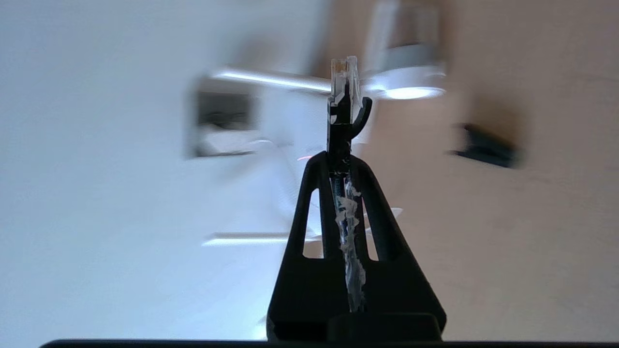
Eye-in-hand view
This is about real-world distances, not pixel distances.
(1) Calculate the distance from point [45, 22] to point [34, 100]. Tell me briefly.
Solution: Roughly 7.9 cm.
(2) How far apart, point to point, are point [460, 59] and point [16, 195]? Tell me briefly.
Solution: It comes to 50.3 cm.
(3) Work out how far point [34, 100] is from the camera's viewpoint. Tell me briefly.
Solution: Close to 32.1 cm.
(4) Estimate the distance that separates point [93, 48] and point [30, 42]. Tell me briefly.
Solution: About 5.1 cm.
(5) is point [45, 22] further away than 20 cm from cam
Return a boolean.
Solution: true
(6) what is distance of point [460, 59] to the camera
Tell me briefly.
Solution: 32.1 cm.
